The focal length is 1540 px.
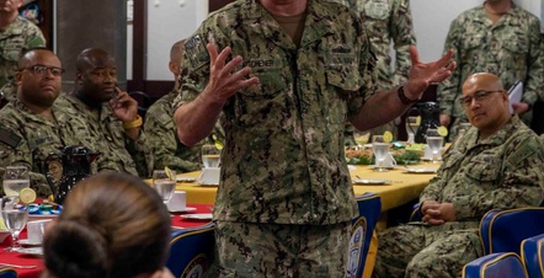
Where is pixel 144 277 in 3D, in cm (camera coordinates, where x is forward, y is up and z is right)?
(232, -21, -19)

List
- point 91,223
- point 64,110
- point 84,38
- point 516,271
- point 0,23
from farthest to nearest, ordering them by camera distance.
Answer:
1. point 0,23
2. point 84,38
3. point 64,110
4. point 516,271
5. point 91,223

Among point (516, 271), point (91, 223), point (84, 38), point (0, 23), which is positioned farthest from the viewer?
point (0, 23)

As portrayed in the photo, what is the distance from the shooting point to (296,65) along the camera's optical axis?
461 centimetres

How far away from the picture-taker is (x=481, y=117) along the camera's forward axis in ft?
22.9

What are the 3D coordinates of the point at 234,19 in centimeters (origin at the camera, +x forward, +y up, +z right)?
(464, 36, -11)

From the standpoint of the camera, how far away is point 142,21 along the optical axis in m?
13.9

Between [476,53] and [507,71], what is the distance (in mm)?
295

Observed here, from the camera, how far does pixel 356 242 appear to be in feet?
18.5

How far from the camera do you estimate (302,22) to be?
467 centimetres

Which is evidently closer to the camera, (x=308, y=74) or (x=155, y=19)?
(x=308, y=74)

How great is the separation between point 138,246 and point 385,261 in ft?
16.3

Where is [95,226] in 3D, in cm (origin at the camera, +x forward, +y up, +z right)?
(226, -13, -26)

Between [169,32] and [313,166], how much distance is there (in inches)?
371

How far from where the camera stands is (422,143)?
10.4 meters

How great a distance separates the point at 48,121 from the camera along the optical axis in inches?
286

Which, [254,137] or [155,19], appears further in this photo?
[155,19]

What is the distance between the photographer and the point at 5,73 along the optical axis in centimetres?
1225

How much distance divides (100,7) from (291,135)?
19.6 feet

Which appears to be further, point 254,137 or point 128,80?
point 128,80

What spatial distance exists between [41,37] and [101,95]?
15.2 feet

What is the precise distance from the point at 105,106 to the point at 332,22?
328cm

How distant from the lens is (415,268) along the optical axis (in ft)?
21.8
